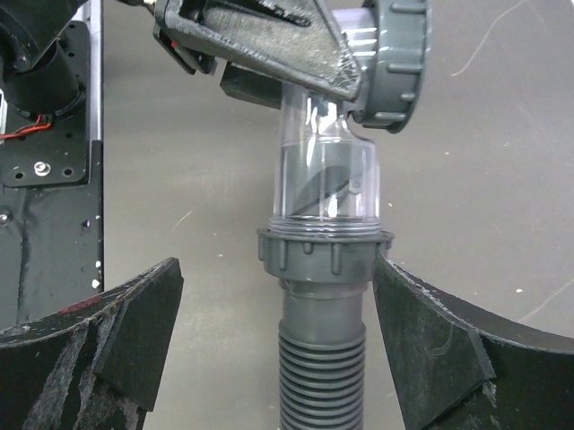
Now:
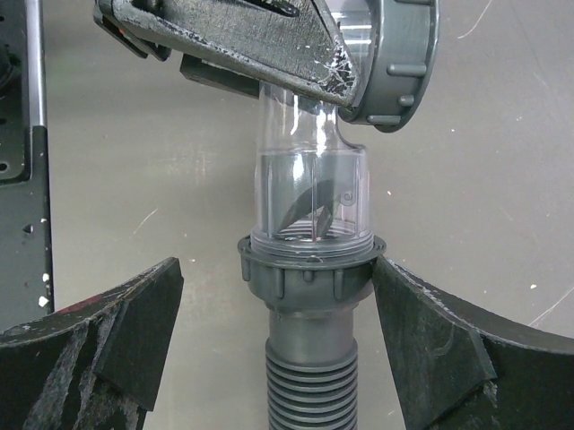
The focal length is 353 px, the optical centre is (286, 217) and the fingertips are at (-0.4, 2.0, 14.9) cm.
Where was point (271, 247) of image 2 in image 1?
[284, 226]
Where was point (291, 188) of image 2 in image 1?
[303, 173]
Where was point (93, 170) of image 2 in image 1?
[140, 178]
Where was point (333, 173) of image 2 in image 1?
[341, 159]
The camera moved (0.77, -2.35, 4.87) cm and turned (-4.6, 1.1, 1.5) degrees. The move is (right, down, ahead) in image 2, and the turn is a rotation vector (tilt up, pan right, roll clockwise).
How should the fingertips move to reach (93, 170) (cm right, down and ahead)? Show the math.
In image 1: (140, 178)
Lens distortion: small
Without the rotation = (140, 178) rotated by (4.6, -1.1, -1.5) degrees = (129, 153)
Disparity in x = 129 - 93 = 36 px
Pixels from centre = 129 - 286 = -157 px
Depth = (focal length * move right - pixels from centre * move ahead) / disparity = (353 * 0.77 - (-157) * 4.87) / 36 = (271.81 - (-764.59)) / 36 = 1036.4 / 36 = 28.8 cm
Right of the camera: about -15.9 cm
Down from the camera: about -3.9 cm
Offset = (right, down, depth) - fingertips = (-15.9, -3.9, 28.8) - (-0.4, 2.0, 14.9) = (-15.5, -5.9, 13.9) cm
Between the fingers? no
